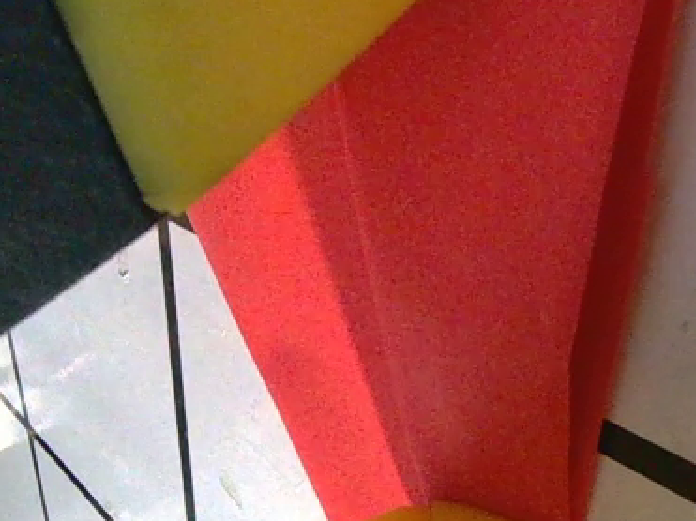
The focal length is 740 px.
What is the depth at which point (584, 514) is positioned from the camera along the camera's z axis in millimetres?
75

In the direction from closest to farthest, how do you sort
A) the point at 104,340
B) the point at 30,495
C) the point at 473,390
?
1. the point at 473,390
2. the point at 104,340
3. the point at 30,495

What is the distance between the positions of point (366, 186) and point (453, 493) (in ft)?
0.125

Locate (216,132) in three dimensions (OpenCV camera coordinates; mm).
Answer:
(-8, -8, 47)

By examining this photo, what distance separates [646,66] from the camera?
2.24 inches

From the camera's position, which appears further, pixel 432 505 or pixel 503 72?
pixel 432 505

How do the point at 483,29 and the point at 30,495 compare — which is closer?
the point at 483,29

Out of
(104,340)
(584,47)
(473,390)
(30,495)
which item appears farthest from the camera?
(30,495)

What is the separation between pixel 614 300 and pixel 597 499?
0.073 feet

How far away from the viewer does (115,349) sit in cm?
16.3

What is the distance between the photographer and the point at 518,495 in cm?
8.0

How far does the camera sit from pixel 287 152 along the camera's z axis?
97mm

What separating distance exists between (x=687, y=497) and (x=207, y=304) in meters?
0.083

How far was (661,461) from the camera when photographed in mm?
66

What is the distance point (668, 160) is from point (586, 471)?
0.108 feet

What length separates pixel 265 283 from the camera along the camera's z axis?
10.9 centimetres

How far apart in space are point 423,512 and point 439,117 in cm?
4.5

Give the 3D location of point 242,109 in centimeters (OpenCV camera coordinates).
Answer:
(-0.7, -1.0, 4.8)

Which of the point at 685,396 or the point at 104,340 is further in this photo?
the point at 104,340

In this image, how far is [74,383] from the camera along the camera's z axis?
0.190 m

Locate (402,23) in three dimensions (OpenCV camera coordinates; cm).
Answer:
(0.5, -2.3, 7.2)

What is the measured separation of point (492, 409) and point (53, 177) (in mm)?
51

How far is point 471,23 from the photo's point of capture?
6.6 cm
